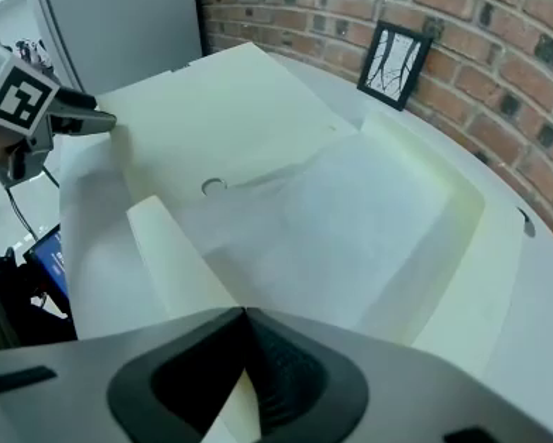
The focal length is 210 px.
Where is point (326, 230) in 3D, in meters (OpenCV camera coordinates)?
(0.048, 0.009, 0.206)

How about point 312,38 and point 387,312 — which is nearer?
point 387,312

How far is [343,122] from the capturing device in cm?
31.9

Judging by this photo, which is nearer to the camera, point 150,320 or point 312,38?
point 150,320

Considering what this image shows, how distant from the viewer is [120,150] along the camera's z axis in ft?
0.800

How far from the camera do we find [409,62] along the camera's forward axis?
0.309 m

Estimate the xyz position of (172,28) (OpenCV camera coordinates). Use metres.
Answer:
(-0.363, -0.709, 0.551)

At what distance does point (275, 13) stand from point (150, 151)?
558 mm

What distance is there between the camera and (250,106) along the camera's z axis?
0.299m

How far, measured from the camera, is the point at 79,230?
18.5 centimetres

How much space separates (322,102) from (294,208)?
0.767 ft

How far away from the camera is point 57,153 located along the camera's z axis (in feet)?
4.278

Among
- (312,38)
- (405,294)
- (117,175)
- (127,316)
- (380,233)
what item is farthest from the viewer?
(312,38)

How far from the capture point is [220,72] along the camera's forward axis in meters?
0.310

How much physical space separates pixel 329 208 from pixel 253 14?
695mm

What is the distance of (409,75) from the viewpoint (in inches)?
12.69

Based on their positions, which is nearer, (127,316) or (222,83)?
(127,316)

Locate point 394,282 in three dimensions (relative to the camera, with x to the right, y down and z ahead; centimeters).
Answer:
(10.6, 5.6, 18.1)

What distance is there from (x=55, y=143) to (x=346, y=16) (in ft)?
8.191

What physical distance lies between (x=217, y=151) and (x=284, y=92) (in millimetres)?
163

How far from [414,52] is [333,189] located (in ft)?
1.096

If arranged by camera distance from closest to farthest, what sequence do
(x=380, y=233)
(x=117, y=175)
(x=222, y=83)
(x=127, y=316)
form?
1. (x=127, y=316)
2. (x=380, y=233)
3. (x=117, y=175)
4. (x=222, y=83)

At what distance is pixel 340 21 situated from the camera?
14.17 inches
